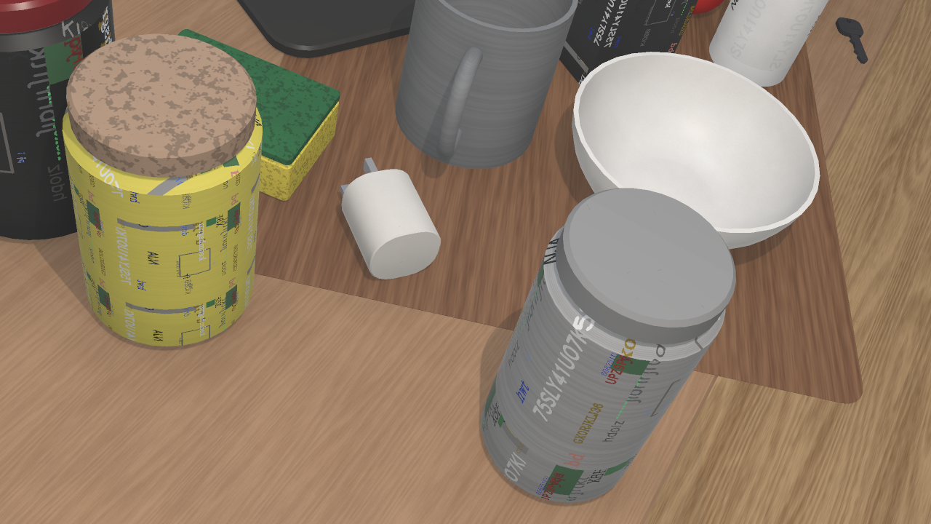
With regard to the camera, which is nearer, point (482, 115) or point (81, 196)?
point (81, 196)

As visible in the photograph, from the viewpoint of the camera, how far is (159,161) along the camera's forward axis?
0.394 meters

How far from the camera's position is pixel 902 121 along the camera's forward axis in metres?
2.130

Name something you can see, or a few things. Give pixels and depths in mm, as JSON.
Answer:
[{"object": "bowl", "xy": [695, 142], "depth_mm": 655}, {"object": "jar", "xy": [605, 341], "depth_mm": 383}]

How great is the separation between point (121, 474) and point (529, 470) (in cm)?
18.4

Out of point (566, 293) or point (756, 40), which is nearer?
point (566, 293)

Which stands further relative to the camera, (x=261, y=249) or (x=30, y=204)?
(x=261, y=249)

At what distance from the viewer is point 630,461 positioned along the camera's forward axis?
466mm

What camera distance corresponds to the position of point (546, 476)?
18.08 inches

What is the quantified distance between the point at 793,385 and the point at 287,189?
30.1 centimetres

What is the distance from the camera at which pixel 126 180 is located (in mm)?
402

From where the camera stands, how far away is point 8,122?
449mm

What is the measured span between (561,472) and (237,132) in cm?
20.6

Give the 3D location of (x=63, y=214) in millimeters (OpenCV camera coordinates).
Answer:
(-202, -24, 504)

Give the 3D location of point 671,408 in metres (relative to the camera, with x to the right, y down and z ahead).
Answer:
(0.109, 0.077, 0.529)

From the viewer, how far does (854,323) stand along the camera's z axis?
1727 millimetres

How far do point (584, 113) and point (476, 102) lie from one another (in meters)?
0.079

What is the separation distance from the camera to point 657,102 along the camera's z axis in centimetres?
65.3
